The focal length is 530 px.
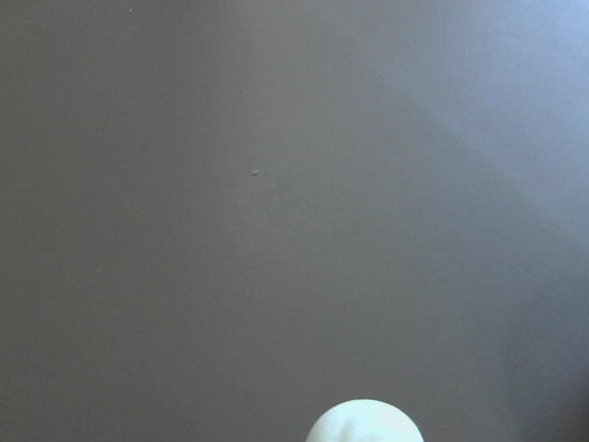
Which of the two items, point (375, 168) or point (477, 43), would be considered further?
point (477, 43)

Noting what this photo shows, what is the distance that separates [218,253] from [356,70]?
0.21 metres

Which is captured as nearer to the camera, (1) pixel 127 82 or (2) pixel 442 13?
(1) pixel 127 82

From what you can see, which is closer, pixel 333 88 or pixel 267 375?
pixel 267 375

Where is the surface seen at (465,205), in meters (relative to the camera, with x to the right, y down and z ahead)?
(0.117, -0.011, 0.359)

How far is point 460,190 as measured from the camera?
368 mm

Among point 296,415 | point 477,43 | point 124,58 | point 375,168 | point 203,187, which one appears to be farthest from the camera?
point 477,43

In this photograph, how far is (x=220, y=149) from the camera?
36.0 cm

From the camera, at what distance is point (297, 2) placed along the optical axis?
1.600 feet

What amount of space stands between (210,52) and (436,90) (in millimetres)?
187

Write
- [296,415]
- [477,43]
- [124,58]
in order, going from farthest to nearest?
[477,43] > [124,58] > [296,415]

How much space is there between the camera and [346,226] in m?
0.33

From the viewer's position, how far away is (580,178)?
393mm

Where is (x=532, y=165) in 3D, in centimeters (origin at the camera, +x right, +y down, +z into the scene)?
(18.1, -4.2, 39.4)

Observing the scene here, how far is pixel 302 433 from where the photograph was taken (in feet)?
0.83

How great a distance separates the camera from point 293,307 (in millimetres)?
294

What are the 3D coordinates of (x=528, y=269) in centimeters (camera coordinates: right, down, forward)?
(14.9, 3.1, 33.2)

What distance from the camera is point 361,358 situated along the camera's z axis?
0.918 ft

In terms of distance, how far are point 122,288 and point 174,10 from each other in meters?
0.27

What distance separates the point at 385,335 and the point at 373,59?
0.26 meters

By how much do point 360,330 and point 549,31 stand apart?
1.350ft

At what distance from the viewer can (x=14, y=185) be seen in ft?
1.05

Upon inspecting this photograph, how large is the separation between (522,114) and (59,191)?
13.93 inches
